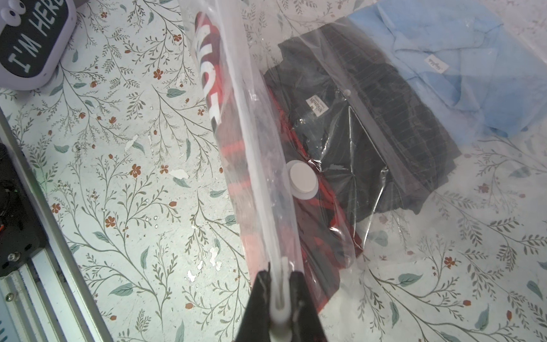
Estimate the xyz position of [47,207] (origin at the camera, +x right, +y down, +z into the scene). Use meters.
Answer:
(-0.352, 0.053, 0.346)

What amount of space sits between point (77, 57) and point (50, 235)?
29.8 cm

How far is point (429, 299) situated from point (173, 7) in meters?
0.619

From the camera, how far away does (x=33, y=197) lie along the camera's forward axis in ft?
1.151

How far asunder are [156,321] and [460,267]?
0.417 meters

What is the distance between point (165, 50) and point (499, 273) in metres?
0.610

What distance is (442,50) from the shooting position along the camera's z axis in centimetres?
34.3

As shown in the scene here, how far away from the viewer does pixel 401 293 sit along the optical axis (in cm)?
28.2

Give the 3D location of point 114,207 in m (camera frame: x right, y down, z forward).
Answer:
(-0.243, 0.052, 0.338)

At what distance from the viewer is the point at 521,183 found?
29.7 cm

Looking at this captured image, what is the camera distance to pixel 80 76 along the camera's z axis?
0.394 metres

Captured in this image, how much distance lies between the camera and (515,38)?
0.330 meters

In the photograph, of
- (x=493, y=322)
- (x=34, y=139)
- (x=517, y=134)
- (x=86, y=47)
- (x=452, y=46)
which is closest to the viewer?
(x=493, y=322)

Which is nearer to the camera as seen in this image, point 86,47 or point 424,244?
point 424,244

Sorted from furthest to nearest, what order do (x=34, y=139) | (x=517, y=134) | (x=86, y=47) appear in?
(x=86, y=47)
(x=34, y=139)
(x=517, y=134)

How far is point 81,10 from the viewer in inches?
16.75

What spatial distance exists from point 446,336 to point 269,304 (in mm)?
325

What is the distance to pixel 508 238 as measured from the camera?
28.5cm

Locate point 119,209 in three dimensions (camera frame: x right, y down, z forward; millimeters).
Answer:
(-236, 55, 337)

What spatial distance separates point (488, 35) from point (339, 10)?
253mm

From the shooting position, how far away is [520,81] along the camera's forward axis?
1.063 ft

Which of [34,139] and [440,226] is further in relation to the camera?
[34,139]
